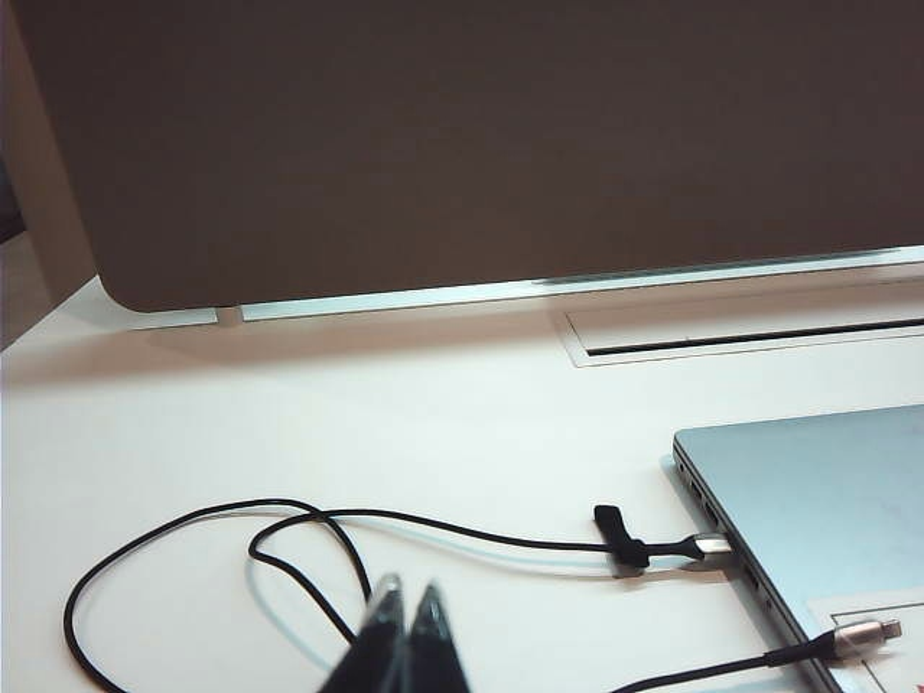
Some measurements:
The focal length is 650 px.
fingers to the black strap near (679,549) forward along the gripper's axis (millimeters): 164
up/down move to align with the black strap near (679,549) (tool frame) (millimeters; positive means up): -156
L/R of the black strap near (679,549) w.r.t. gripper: right
